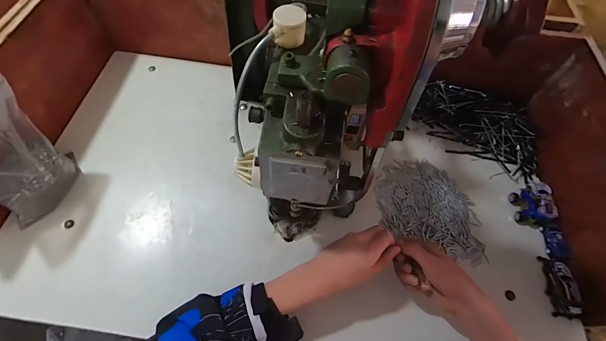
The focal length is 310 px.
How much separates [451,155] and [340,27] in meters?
0.52

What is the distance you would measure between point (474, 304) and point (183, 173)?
53.2 centimetres

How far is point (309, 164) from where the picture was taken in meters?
0.34

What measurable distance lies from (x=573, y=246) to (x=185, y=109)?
0.79 meters

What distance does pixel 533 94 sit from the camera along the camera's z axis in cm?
72.0

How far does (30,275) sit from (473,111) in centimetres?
87.6

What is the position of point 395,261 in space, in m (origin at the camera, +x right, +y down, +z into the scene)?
(0.142, 0.139, 0.477)

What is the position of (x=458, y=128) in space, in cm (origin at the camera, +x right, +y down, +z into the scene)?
(33.4, -9.1, 66.8)

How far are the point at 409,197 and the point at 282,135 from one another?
368 millimetres

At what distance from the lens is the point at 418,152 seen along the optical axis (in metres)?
0.66

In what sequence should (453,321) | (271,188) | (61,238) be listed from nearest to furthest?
(271,188) → (453,321) → (61,238)

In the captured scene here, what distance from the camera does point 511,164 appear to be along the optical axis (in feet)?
2.14

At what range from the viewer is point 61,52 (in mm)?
596

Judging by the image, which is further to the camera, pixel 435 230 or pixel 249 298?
pixel 435 230

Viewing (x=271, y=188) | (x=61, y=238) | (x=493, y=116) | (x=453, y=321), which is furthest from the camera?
(x=493, y=116)

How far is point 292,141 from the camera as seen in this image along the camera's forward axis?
1.064ft

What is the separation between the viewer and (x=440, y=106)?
2.215 feet

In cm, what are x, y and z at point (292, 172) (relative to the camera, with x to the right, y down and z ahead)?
(-1.3, 0.3, 35.2)

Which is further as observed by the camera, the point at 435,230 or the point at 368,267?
the point at 435,230

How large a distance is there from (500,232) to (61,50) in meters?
0.92

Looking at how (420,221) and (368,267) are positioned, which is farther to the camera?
(420,221)

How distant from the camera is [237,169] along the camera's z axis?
0.48 metres

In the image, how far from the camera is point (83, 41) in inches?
25.52
